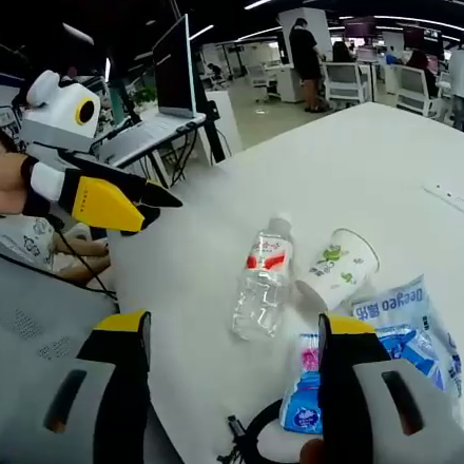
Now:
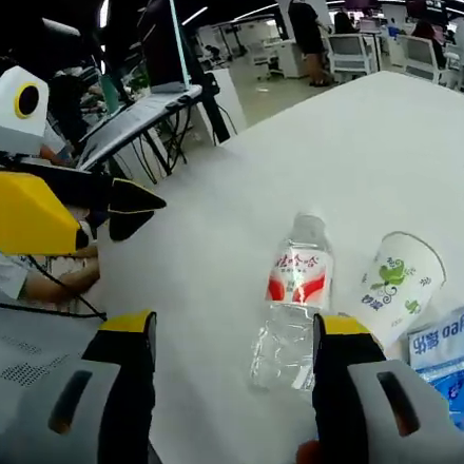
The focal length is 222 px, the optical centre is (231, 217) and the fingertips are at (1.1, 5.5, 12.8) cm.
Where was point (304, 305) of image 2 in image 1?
[269, 271]
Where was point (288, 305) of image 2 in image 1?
[258, 271]
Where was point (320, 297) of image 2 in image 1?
[281, 268]
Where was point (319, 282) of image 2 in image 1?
[280, 258]
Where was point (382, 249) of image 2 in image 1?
[330, 240]
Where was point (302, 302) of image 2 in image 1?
[267, 269]
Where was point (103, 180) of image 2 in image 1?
[140, 181]
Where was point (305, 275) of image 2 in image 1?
[271, 253]
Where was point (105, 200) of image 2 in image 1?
[139, 195]
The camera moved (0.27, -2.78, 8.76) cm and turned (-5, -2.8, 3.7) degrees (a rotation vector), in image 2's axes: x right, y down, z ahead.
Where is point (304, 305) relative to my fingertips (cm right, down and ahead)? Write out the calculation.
Match in image 1: (269, 271)
Lens distortion: too large to triangulate
Depth ≈ 14.2 cm
Right of the camera ≈ 5.1 cm
Down from the camera ≈ 6.2 cm
Offset = (right, down, depth) − fingertips = (5.1, 6.2, 14.2) − (1.1, 5.5, 12.8) = (4.0, 0.7, 1.4) cm
Is that point where the fingertips would close? maybe
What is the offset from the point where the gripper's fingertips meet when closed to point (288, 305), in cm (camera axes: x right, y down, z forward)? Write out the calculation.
Match in image 1: (258, 271)
Lens distortion: too large to triangulate
Depth ≈ 14.6 cm
Right of the camera ≈ 4.0 cm
Down from the camera ≈ 6.3 cm
Offset = (right, down, depth) − fingertips = (4.0, 6.3, 14.6) − (1.1, 5.5, 12.8) = (2.9, 0.8, 1.8) cm
Is that point where the fingertips would close? no
